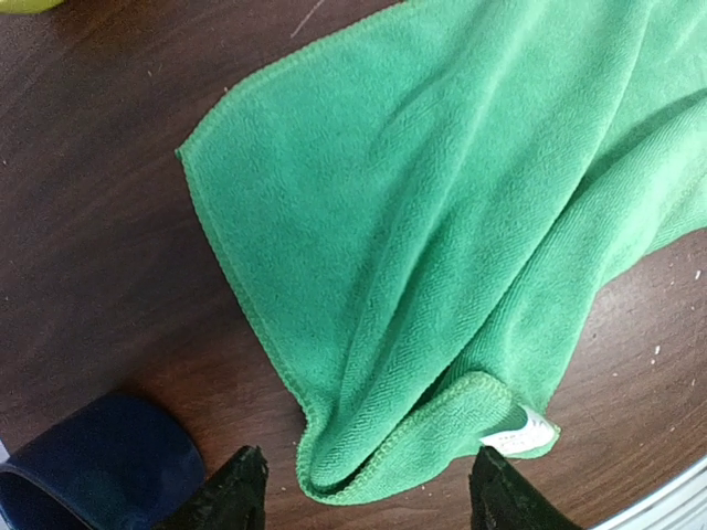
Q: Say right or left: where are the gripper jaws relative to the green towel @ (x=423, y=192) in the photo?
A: left
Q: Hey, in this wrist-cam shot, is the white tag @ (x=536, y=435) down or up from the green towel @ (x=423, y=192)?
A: down
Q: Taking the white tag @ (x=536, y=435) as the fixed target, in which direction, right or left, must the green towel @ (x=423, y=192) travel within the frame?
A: right
